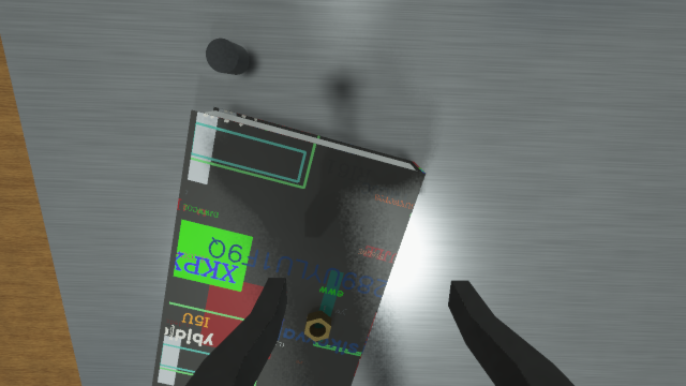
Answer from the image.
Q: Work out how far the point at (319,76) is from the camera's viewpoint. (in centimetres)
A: 21.9
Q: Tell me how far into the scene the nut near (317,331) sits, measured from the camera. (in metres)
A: 0.228
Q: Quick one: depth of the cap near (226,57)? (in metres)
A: 0.193
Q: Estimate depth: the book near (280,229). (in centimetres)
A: 21.0
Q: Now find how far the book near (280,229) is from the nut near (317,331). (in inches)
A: 3.0
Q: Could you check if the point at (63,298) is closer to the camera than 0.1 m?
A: no
